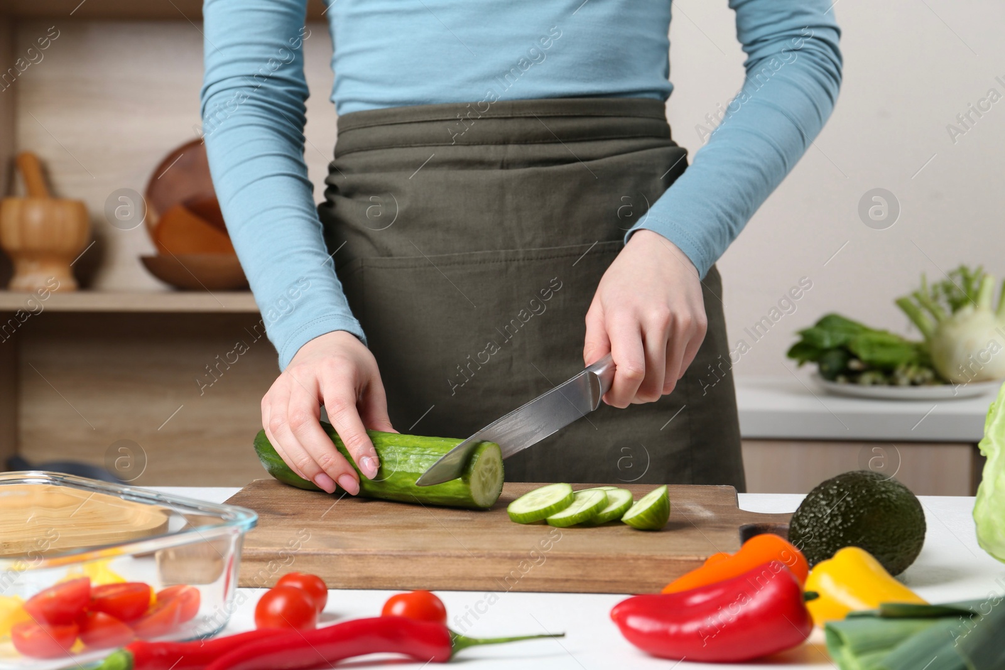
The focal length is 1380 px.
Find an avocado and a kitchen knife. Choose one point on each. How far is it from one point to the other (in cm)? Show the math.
Avocado: at (860, 519), depth ≈ 88.8 cm
Kitchen knife: at (530, 420), depth ≈ 106.5 cm
Offset in the image plane ≈ 21.6 cm
Depth offset = 106.5 - 88.8 = 17.7 cm
Total distance = √(offset in the image plane² + depth offset²) = √(21.6² + 17.7²) = 27.9 cm
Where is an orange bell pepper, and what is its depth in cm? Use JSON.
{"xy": [744, 562], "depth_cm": 85.6}
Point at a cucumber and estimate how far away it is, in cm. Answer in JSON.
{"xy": [407, 469], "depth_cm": 106.6}
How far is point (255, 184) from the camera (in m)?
1.180
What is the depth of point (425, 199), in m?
1.222
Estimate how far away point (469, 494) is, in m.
1.044
